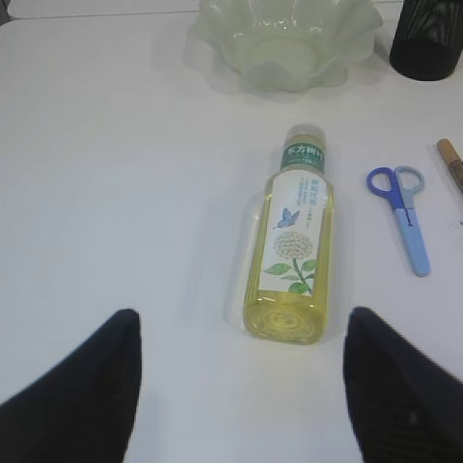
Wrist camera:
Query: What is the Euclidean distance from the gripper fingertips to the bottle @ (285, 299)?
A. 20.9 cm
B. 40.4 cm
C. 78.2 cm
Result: A. 20.9 cm
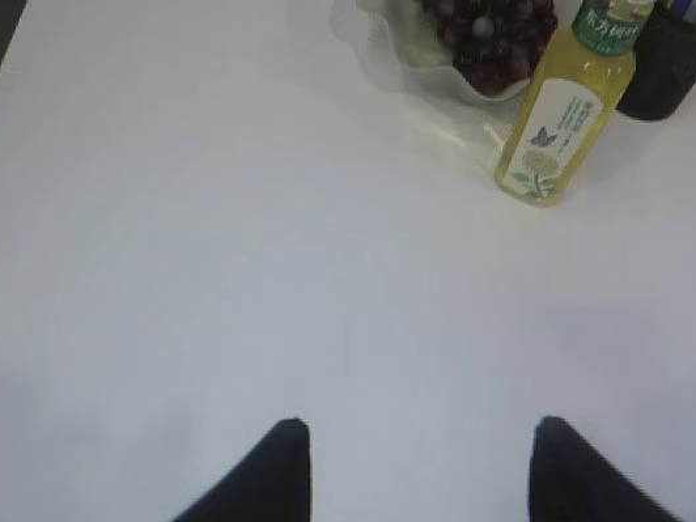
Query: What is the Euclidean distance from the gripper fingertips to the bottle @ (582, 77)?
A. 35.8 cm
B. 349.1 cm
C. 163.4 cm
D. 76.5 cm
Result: A. 35.8 cm
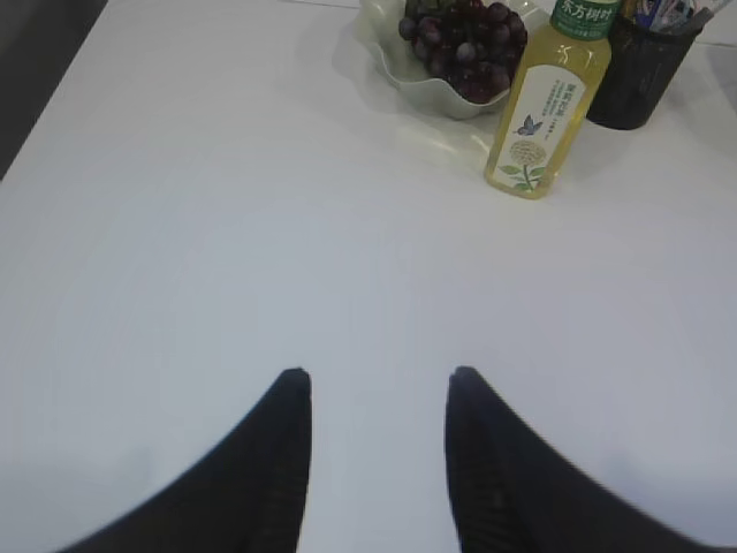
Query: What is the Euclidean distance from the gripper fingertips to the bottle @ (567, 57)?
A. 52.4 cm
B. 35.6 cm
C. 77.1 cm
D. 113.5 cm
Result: B. 35.6 cm
